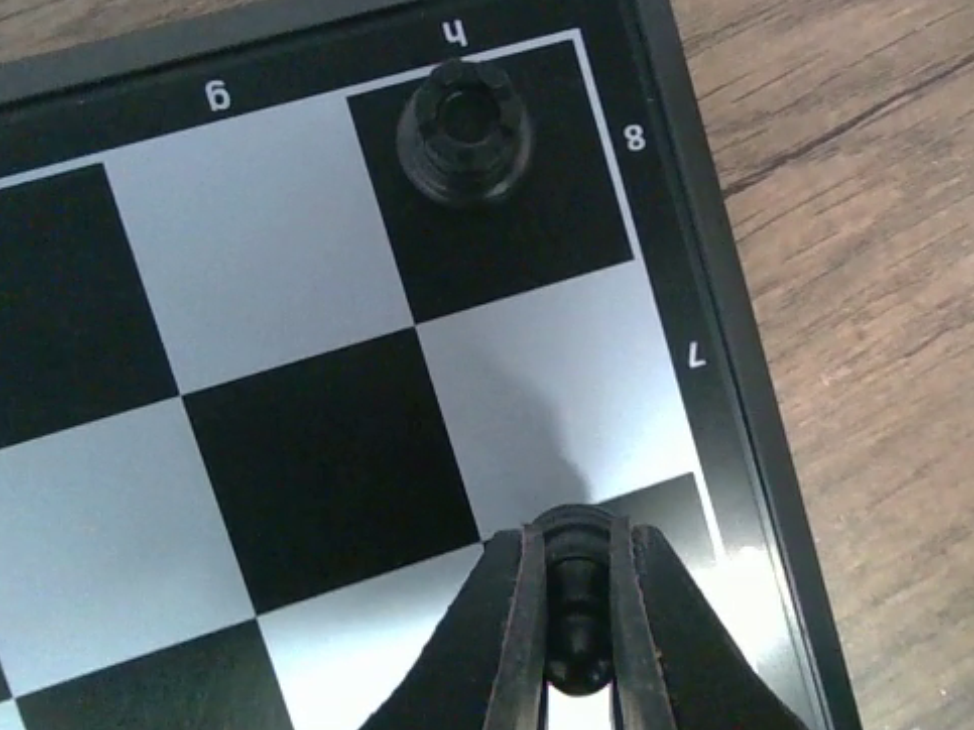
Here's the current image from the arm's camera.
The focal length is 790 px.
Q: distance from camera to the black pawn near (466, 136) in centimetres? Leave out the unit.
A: 10
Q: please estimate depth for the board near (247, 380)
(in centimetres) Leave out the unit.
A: 10
